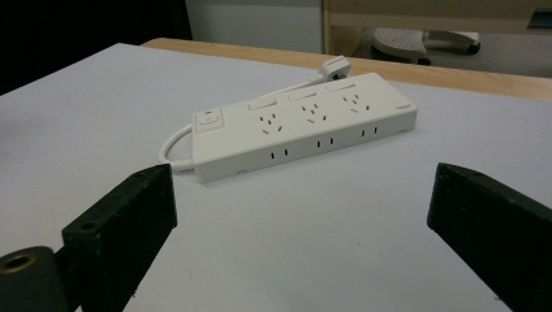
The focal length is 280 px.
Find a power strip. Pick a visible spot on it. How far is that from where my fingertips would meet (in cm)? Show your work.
Where the fingertips would meet: at (297, 177), depth ≈ 11.2 cm
Power strip: at (261, 133), depth ≈ 26.2 cm
Ahead = object depth - fingertip depth = 26.2 - 11.2 = 15.0 cm
Right of the fingertips ≈ -2.2 cm
Down from the fingertips ≈ -3.0 cm
Straight-line distance = sqrt(ahead^2 + right^2 + down^2) = sqrt(15.0^2 + (-2.2)^2 + (-3.0)^2) = 15.5 cm
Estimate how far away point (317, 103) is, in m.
0.287
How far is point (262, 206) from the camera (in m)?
0.230
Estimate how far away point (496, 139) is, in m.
0.253
